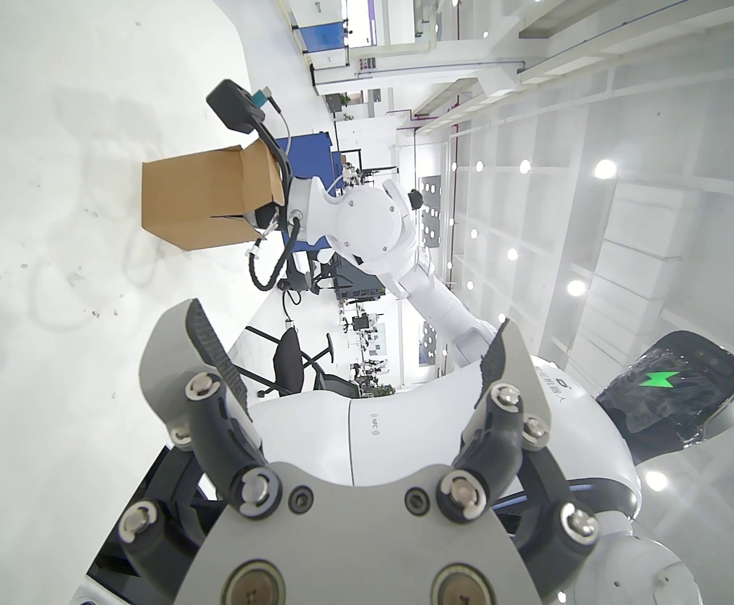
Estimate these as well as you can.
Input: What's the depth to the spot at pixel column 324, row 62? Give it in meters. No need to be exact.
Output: ~5.0 metres
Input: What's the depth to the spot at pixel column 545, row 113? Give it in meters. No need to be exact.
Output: ~4.0 metres
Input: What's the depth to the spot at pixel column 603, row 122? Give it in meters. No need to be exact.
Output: ~3.2 metres
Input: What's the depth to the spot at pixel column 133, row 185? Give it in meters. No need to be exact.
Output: ~0.3 metres
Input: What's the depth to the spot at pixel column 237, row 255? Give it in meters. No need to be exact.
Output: ~0.5 metres
